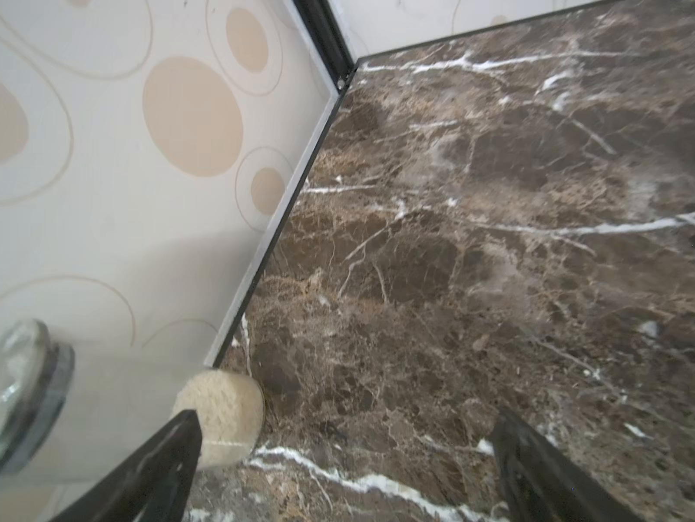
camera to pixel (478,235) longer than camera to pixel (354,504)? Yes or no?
yes
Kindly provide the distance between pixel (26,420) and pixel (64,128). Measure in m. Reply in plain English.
It comes to 0.205 m.
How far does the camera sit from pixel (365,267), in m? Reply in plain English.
It's 0.251 m away.
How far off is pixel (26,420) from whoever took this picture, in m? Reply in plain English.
The camera is 0.117 m from pixel (26,420).
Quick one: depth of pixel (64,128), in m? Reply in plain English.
I'd estimate 0.220 m.
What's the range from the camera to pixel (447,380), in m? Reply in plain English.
0.187 m, roughly.
